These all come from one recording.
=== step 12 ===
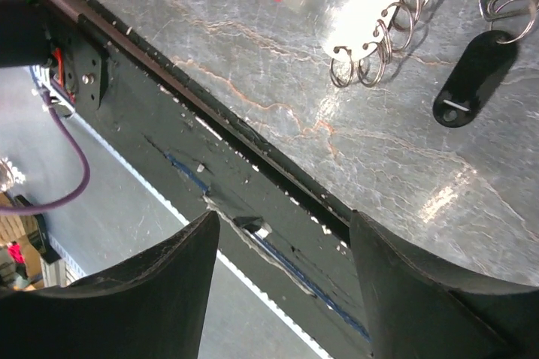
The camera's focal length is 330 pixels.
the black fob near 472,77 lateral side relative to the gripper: Right.
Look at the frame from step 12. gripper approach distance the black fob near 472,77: 0.057 metres.
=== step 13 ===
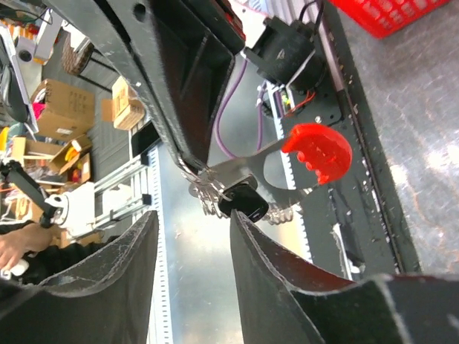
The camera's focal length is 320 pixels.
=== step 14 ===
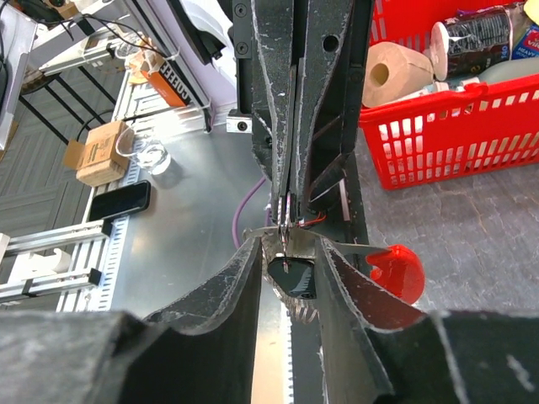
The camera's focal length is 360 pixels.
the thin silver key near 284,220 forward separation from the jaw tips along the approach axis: 0.007 metres.
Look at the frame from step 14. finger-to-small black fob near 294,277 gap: 0.014 metres.
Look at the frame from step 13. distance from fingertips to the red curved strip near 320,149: 0.073 metres.
